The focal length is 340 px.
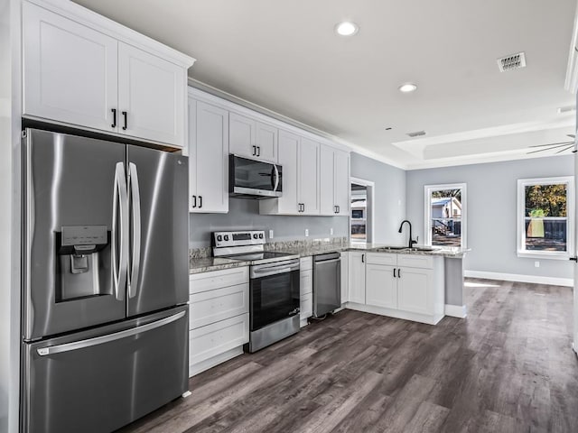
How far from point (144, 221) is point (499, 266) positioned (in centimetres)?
727

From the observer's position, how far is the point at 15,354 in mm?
1662

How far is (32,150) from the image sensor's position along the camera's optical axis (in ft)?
5.53

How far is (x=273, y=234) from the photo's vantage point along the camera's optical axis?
437 cm

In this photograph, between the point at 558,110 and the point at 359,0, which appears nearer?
the point at 359,0

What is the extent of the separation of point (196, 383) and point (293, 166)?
2634 millimetres

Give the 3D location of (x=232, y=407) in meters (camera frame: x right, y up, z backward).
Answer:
(-0.39, -1.30, -2.32)

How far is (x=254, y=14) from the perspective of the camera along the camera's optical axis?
2287mm

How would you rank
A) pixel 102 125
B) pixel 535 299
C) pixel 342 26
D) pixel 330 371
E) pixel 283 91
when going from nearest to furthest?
1. pixel 102 125
2. pixel 342 26
3. pixel 330 371
4. pixel 283 91
5. pixel 535 299

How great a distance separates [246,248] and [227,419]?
1.89 meters

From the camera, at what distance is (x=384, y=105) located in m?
4.11

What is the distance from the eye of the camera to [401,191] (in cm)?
818

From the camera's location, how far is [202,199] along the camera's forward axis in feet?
10.2

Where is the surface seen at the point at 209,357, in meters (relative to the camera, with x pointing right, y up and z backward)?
(-0.66, -1.18, -2.82)

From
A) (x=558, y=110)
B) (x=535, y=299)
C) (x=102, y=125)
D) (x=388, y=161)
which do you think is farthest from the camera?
(x=388, y=161)

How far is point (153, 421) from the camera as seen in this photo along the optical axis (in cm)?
214

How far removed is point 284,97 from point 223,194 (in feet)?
4.51

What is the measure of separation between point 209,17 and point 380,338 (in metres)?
3.36

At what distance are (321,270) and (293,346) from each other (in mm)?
1059

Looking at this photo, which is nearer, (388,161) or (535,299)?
(535,299)

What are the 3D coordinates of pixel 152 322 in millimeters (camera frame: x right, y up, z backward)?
(-866, -672, -2150)

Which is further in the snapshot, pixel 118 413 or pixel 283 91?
pixel 283 91

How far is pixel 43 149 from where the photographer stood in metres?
1.72
